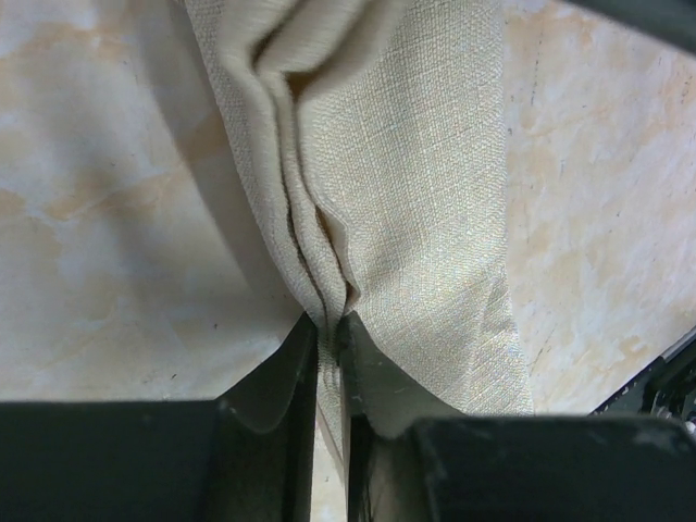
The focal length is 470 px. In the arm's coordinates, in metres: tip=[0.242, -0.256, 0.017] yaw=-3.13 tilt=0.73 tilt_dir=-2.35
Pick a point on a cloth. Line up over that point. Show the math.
Cloth: at (357, 87)
Going straight down, the gripper lands at: (325, 319)
Gap right in the image: about 0.010 m
Gap up in the image: about 0.070 m
Image right, in the arm's axes = (cos(yaw), sin(yaw)) = (cos(-3.13), sin(-3.13)) = (-1.000, -0.012)
Image up, in the arm's axes = (-sin(yaw), cos(yaw)) = (0.012, -1.000)
Move = gap right * image right + gap up * image up = 0.010 * (-1.000, -0.012) + 0.070 * (0.012, -1.000) = (-0.009, -0.070) m
New position = tip + move = (0.242, -0.256) + (-0.009, -0.070) = (0.233, -0.326) m
Distance to move = sqrt((-0.009)^2 + (-0.070)^2) = 0.071 m
Lined up to begin with (within 0.02 m)? 0.071 >= 0.02, so no
